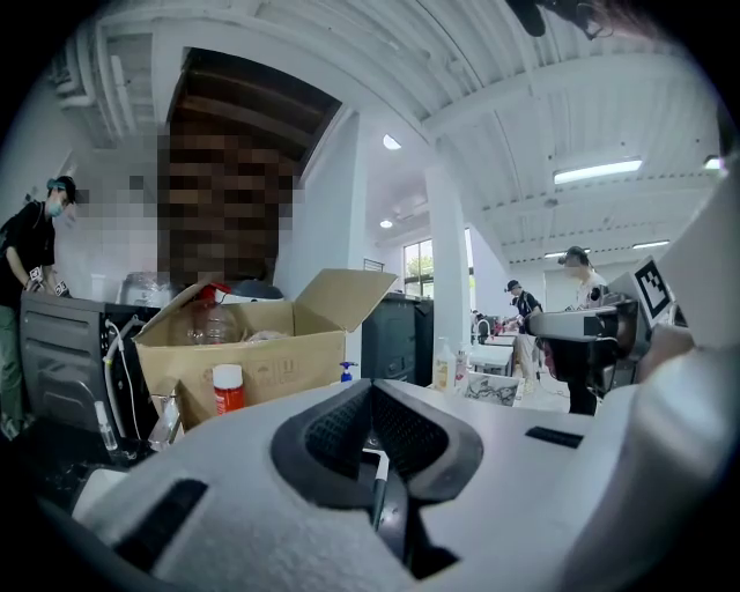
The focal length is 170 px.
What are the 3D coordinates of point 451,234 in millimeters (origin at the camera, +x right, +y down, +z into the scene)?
(665, -489, 1299)

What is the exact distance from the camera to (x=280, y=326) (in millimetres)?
862

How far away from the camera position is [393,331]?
113.1cm

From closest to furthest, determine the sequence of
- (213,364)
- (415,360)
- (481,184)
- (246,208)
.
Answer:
(213,364) < (415,360) < (246,208) < (481,184)

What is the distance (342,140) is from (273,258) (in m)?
1.64

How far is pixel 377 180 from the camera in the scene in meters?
3.01

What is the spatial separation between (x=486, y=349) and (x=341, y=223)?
193.2 cm

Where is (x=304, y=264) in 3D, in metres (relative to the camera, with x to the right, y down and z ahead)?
(-0.503, -0.234, 1.295)

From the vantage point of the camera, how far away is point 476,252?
5.39m

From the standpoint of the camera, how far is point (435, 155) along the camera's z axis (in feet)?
4.36

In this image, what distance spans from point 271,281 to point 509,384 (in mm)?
2612

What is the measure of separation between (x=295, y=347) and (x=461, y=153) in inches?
92.32

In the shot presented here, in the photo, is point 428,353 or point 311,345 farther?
point 428,353

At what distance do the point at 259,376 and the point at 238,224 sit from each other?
185.3 cm

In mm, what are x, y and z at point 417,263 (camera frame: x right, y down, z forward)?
(1649, -1067, 5774)

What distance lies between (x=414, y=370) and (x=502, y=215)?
9.308ft

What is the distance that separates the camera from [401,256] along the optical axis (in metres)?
6.23

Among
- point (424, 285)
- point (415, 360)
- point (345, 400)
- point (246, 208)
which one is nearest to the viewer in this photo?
point (345, 400)

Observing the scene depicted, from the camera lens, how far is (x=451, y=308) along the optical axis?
4.130 feet

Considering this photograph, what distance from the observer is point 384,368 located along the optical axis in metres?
1.04

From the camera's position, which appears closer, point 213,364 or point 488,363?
point 213,364

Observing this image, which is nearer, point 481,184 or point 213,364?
point 213,364

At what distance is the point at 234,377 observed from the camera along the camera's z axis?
0.27m
